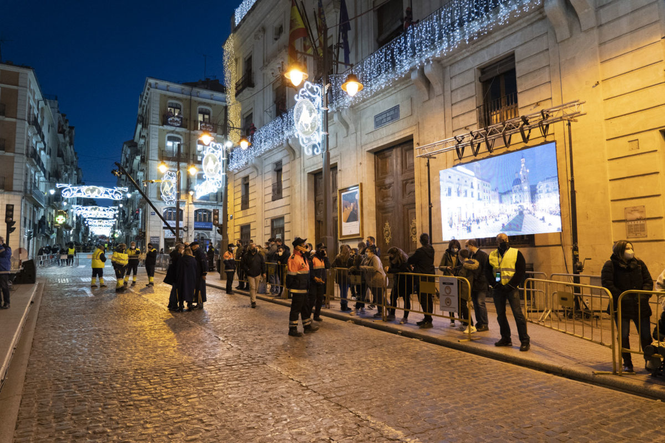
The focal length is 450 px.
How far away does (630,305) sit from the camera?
569 cm

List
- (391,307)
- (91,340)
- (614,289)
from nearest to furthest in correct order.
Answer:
(614,289) < (91,340) < (391,307)

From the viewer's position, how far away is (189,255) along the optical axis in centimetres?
1214

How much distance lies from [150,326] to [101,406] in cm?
484

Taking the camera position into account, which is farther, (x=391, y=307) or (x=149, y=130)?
(x=149, y=130)

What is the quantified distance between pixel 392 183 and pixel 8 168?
37.6 m

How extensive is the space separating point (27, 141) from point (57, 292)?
31.1 m

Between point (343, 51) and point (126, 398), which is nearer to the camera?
point (126, 398)

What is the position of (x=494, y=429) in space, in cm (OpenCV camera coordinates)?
(146, 188, 402)

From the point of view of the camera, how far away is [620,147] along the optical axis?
989cm

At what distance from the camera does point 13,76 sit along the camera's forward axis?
3944 cm

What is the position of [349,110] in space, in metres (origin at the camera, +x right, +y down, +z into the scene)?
(0.70, -4.48, 17.94)

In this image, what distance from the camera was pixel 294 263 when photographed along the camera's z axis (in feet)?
28.4

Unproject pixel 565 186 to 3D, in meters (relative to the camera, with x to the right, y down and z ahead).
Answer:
(5.67, -0.84, 10.83)

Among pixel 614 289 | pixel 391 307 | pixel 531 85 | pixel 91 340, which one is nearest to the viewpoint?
pixel 614 289

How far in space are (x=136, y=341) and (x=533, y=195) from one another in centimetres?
956

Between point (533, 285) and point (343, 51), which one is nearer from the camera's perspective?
point (533, 285)

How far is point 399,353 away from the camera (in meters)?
7.11

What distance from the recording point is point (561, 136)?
11.0 metres

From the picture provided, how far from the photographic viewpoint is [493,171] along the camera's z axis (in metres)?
12.2

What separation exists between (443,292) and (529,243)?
4.20 m

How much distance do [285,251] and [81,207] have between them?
58.2m

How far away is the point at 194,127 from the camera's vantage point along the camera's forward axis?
49.2 meters
